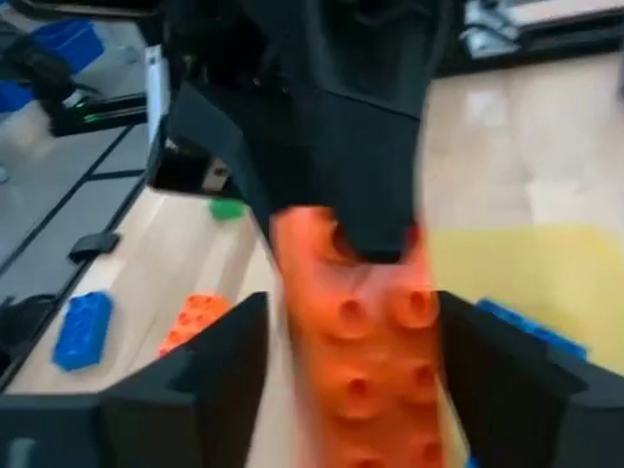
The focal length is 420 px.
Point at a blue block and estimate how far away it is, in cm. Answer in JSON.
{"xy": [81, 338], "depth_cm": 33.3}
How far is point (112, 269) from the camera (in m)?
0.417
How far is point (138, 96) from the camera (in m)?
0.675
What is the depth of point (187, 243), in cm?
41.5
